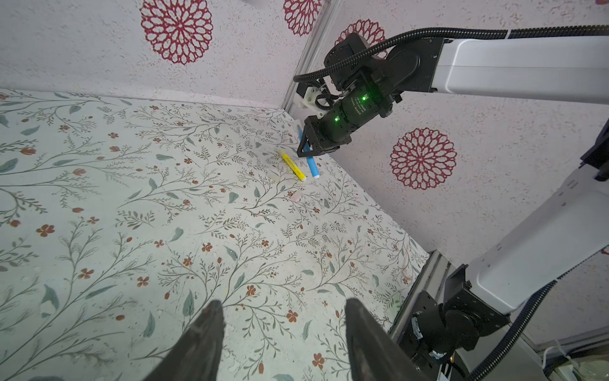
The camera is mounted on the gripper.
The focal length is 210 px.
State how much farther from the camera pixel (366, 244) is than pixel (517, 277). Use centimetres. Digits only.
24.7
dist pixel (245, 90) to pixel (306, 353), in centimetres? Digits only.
74.0
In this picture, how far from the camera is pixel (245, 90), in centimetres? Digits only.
76.8
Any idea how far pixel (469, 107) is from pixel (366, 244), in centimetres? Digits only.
41.2
